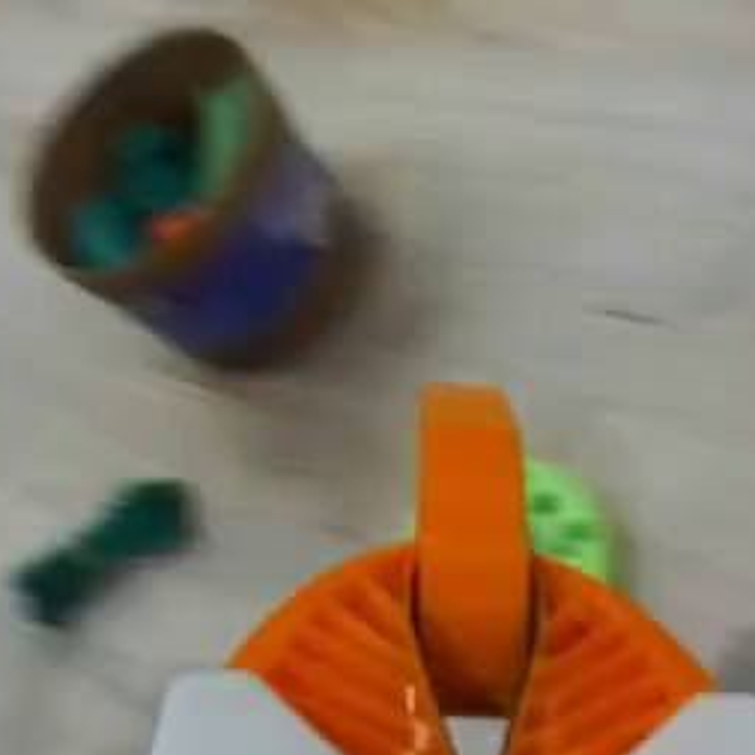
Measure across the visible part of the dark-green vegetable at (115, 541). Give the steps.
Real span ≈ 9.8 cm
Edge pixels: (24, 603), (190, 492)
Apparent span = √((190 - 24)² + (603 - 492)²) = 200 px
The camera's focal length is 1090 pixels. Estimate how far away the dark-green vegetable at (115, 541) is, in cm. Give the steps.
Distance = focal length × real span / apparent span = 1090 × 9.8 / 200 = 53.4 cm
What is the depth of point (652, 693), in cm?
16.3
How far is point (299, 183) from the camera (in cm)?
50.4
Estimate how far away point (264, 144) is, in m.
0.476
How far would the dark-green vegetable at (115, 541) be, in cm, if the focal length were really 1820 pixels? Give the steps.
Distance = focal length × real span / apparent span = 1820 × 9.8 / 200 = 89.2 cm
